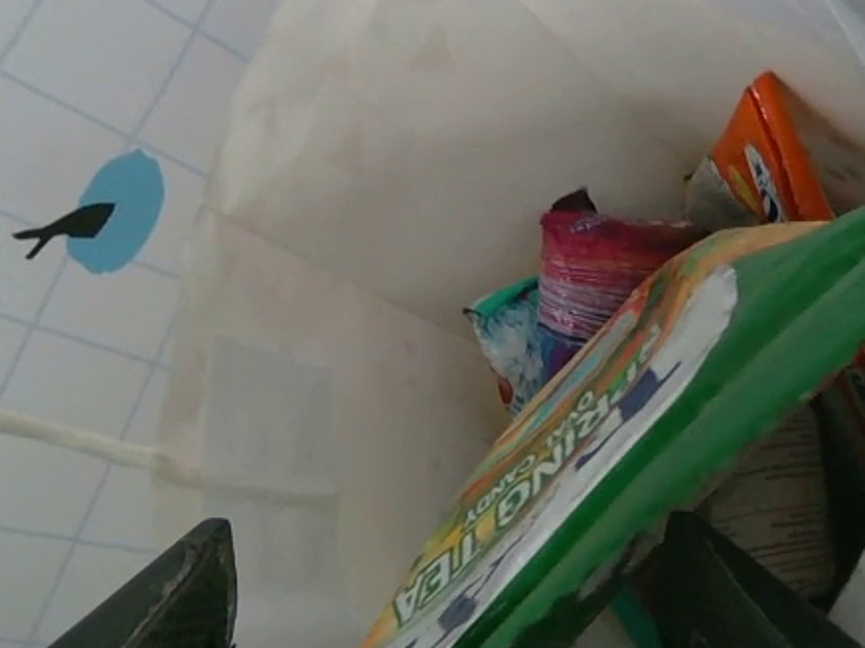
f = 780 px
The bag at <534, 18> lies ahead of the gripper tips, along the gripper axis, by 185 millimeters.
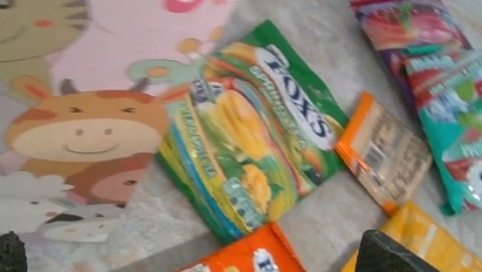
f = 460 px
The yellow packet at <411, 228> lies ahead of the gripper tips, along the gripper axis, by 174 millimeters.
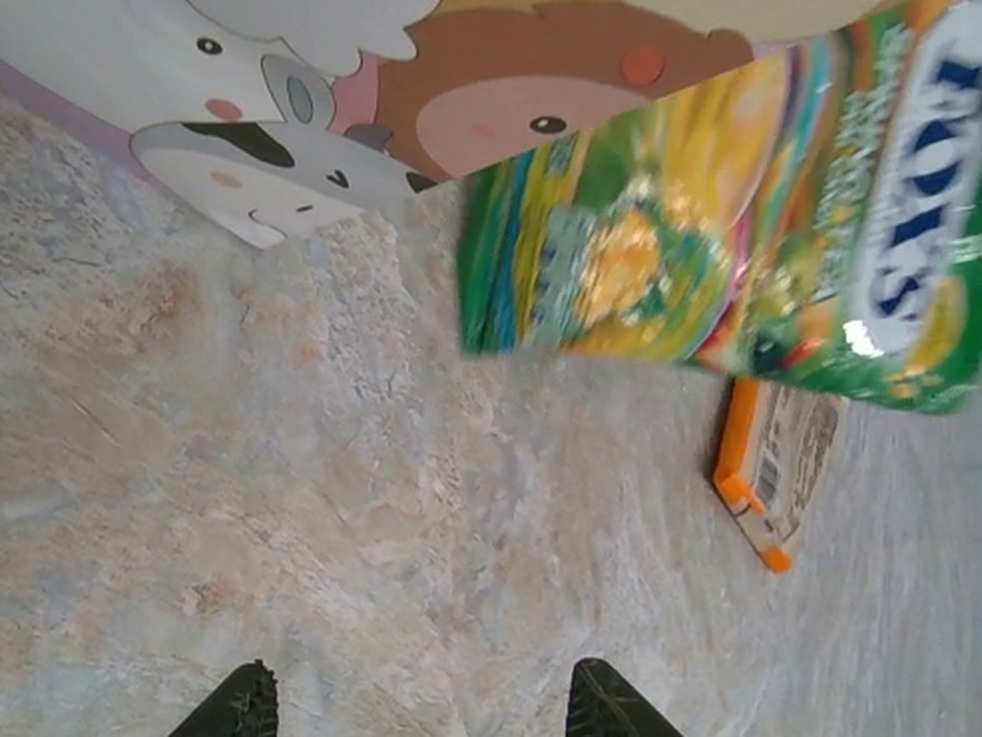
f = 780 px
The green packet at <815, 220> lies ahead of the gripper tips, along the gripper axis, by 145 millimeters.
